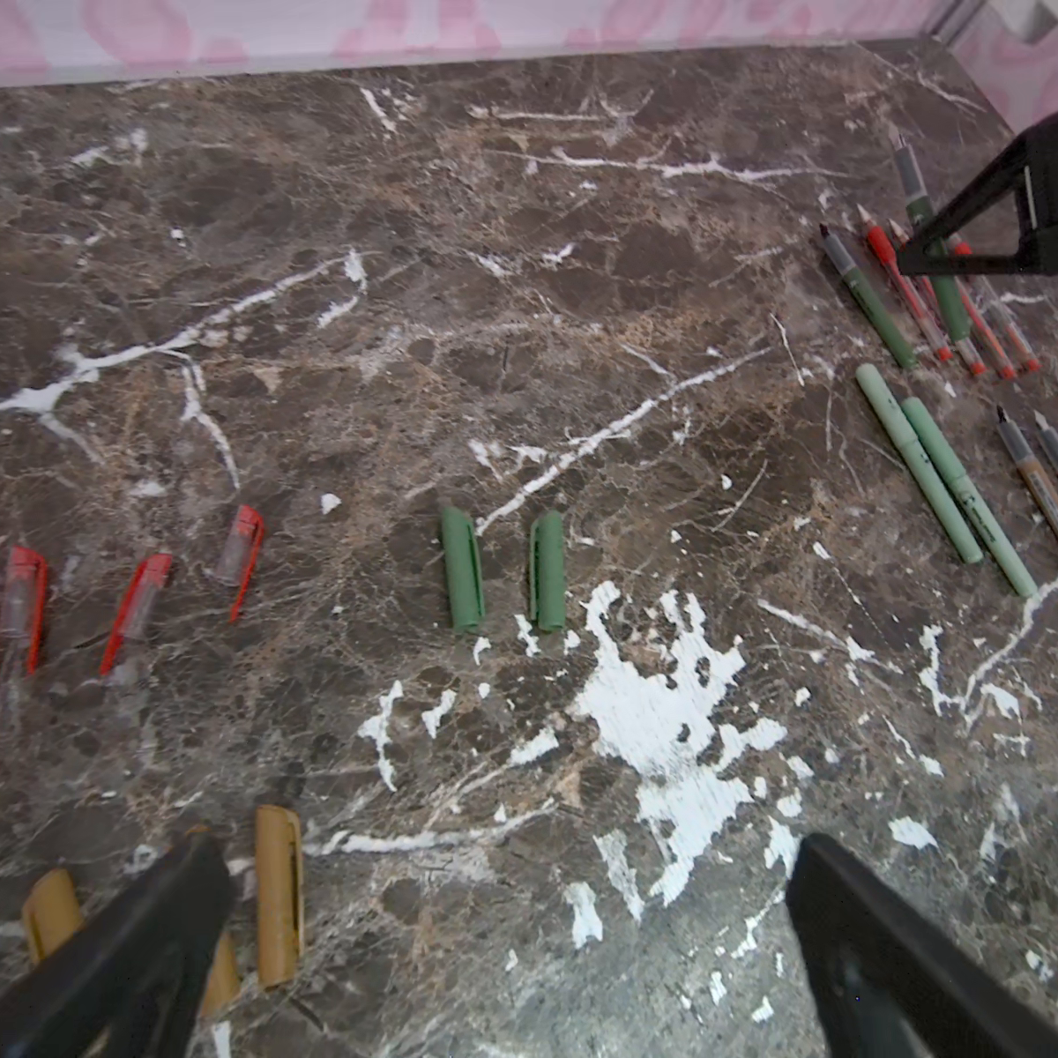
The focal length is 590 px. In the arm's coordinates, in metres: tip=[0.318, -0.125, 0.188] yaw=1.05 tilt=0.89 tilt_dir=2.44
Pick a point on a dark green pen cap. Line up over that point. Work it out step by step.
Dark green pen cap: at (463, 567)
Going straight down, the gripper lands at: (403, 828)
Offset right in the picture ~ 0.021 m
Offset up in the picture ~ 0.109 m
Picture right, in the arm's axes = (cos(yaw), sin(yaw)) = (cos(1.05), sin(1.05)) = (0.498, 0.867)
Picture up, in the arm's axes = (-sin(yaw), cos(yaw)) = (-0.867, 0.498)
Move = offset right * picture right + offset up * picture up = 0.021 * (0.498, 0.867) + 0.109 * (-0.867, 0.498) = (-0.084, 0.072) m
Goal = tip + move = (0.318, -0.125) + (-0.084, 0.072) = (0.234, -0.053) m
Length of the move = sqrt((-0.084)**2 + 0.072**2) = 0.111 m
Lined up already (within 0.02 m)? 0.111 >= 0.02, so no
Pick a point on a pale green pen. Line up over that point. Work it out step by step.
Pale green pen: at (957, 479)
Going straight down, the gripper lands at: (403, 828)
Offset right in the picture ~ 0.347 m
Offset up in the picture ~ 0.190 m
Picture right, in the arm's axes = (cos(yaw), sin(yaw)) = (cos(1.05), sin(1.05)) = (0.498, 0.867)
Picture up, in the arm's axes = (-sin(yaw), cos(yaw)) = (-0.867, 0.498)
Move = offset right * picture right + offset up * picture up = 0.347 * (0.498, 0.867) + 0.190 * (-0.867, 0.498) = (0.008, 0.395) m
Goal = tip + move = (0.318, -0.125) + (0.008, 0.395) = (0.326, 0.270) m
Length of the move = sqrt(0.008**2 + 0.395**2) = 0.395 m
Lined up already (within 0.02 m)? 0.395 >= 0.02, so no
